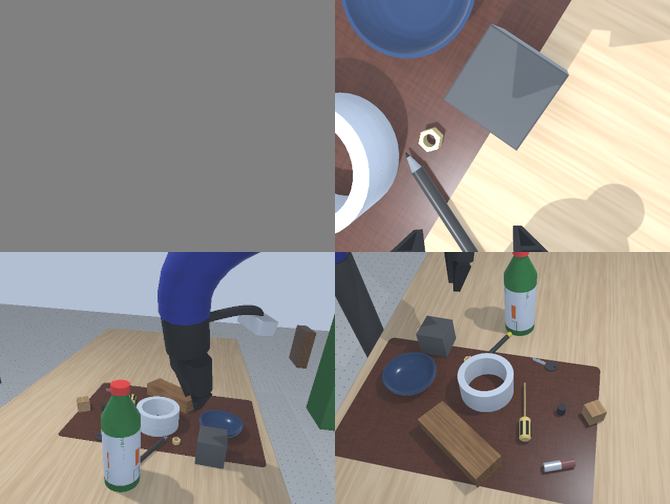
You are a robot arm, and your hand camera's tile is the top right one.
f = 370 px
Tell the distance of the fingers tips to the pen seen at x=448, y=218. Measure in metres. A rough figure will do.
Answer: roughly 0.15 metres
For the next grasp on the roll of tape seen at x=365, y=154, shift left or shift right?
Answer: left
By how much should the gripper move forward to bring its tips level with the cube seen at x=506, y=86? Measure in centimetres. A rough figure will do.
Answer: roughly 9 centimetres
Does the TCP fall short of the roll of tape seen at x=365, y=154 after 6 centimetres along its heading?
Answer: yes
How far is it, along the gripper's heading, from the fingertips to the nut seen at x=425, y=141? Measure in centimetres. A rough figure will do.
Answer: roughly 14 centimetres
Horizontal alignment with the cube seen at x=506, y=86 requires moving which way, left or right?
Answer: right
